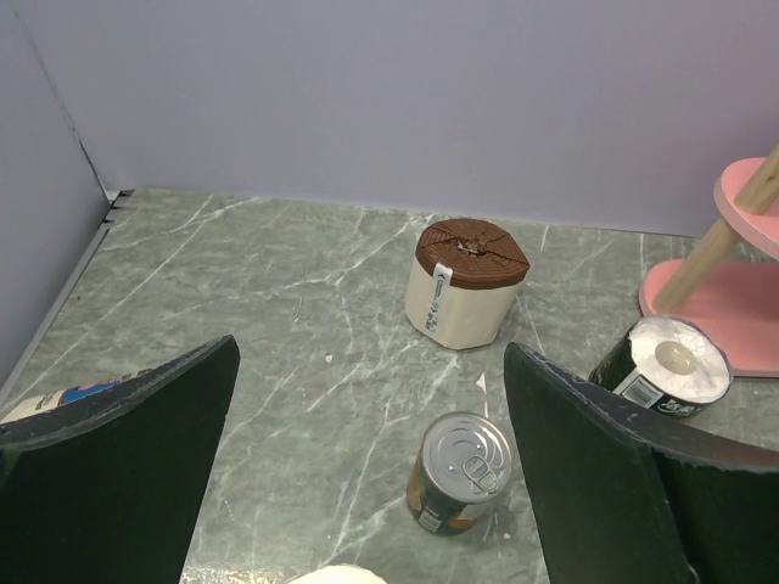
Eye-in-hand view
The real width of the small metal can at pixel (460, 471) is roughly 68 mm.
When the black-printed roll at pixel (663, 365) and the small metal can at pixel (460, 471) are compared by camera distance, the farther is the black-printed roll.
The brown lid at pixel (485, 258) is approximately 118 mm in width.
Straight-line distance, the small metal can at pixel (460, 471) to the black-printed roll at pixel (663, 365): 235 mm.
